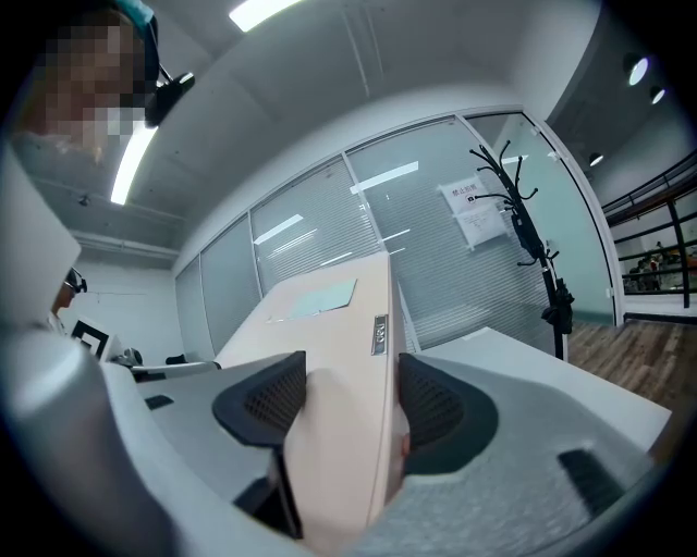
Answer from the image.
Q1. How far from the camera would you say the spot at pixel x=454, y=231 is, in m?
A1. I'd say 0.903 meters.

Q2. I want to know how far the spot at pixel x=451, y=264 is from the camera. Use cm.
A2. Somewhere near 89.7 centimeters.

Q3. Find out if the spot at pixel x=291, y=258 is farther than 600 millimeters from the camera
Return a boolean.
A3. true

